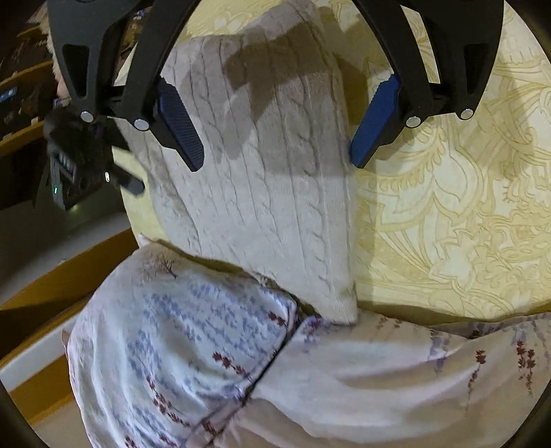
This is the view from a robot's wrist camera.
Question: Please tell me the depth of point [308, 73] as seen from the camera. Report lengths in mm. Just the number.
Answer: 89

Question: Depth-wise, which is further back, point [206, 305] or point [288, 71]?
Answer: point [206, 305]

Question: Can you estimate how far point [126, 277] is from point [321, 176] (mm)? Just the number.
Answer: 316

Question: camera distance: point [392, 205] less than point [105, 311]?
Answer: yes

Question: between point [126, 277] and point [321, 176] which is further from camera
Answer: point [126, 277]

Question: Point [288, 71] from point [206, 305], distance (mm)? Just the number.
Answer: 209

